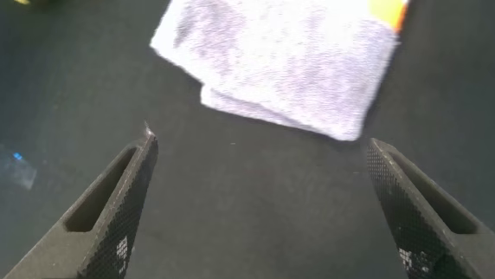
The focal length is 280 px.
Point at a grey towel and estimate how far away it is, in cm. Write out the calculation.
Location: (287, 57)
Opposite edges: (161, 23), (382, 77)
Span in pixels = √((382 − 161)² + (77 − 23)²) = 228 px
Actual span ≈ 17.0 cm
Depth = focal length × actual span ÷ span in pixels = 280 × 17.0 ÷ 228 = 20.9 cm
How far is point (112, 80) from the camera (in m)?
0.276
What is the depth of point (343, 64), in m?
0.207
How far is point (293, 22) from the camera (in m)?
0.211
